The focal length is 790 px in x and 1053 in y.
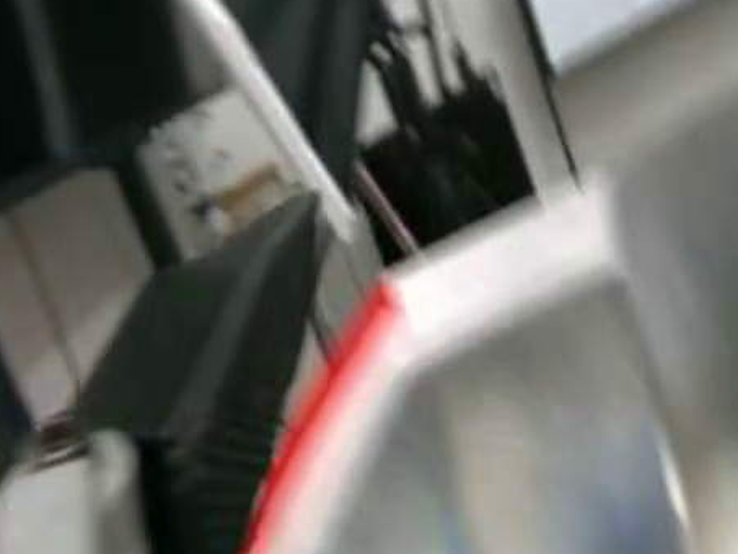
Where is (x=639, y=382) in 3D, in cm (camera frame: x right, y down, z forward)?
(12.1, 3.6, 34.2)

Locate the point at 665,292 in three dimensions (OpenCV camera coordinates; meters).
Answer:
(0.134, 0.006, 0.343)

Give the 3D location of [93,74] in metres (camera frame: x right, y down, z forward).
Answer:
(-0.337, -0.190, 1.034)

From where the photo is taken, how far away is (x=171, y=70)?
122.5cm

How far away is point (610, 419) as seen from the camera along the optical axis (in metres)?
0.345

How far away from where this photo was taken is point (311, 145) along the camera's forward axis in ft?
3.916

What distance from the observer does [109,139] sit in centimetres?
103.1

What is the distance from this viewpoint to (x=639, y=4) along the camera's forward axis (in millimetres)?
2230

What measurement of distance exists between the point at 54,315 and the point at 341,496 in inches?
36.03

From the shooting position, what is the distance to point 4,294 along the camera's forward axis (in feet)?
3.361

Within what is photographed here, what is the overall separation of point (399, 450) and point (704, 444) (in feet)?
0.494

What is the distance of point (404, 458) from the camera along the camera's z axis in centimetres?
31.3

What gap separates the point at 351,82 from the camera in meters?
1.213

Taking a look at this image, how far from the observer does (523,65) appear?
241.9 cm

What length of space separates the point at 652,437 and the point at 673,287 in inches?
2.04
